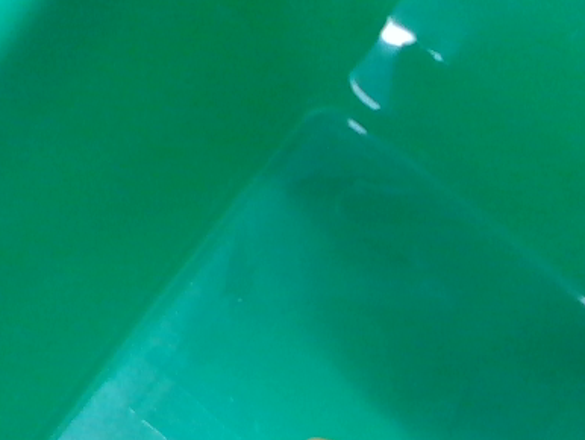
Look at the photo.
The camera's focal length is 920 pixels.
Is the green plastic bin seen at (91, 187) or the point at (419, 238) the nearer one?
A. the green plastic bin seen at (91, 187)
B. the point at (419, 238)
A
Please verify whether the lens is less than 0.5 meters from the point at (125, 263).
A. No
B. Yes
B
how far apart the point at (419, 238) and the green plastic bin seen at (91, 187)
A. 0.023 meters
B. 0.107 meters
C. 0.050 meters
B
How much is the distance from the point at (155, 433) to the point at (287, 245)?
A. 0.038 meters
B. 0.063 meters
B
The point at (15, 161) and the point at (155, 433): which of them is farther from the lens?
A. the point at (15, 161)
B. the point at (155, 433)
B
What's the straight distance from the point at (125, 263) over to the point at (249, 252)?
A. 0.046 meters
B. 0.025 meters
C. 0.008 meters
D. 0.014 meters
A
Let me know whether the point at (358, 154) is farther from the camera than 0.48 meters.
A. Yes
B. No
B
